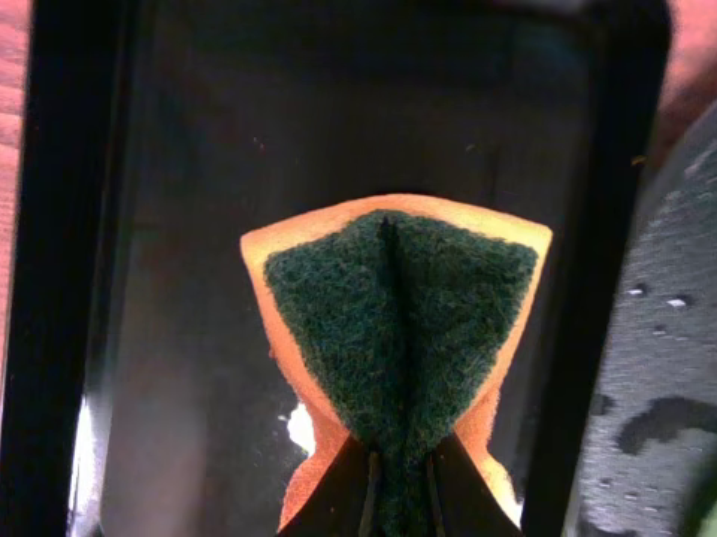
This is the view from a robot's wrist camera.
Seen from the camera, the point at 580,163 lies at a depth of 17.8 cm.
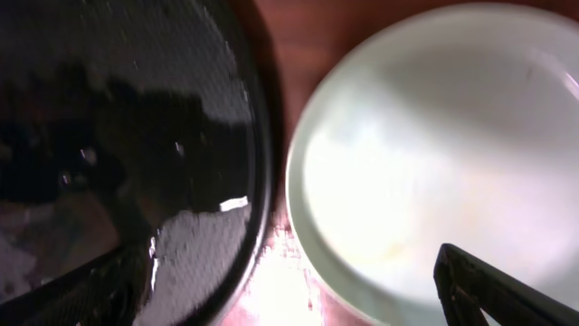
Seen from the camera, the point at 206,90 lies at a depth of 20.3 cm.
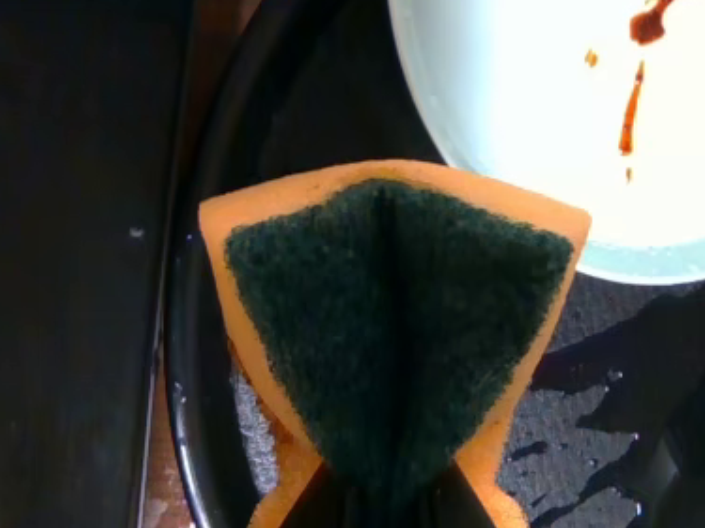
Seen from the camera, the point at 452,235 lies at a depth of 8.1 cm.
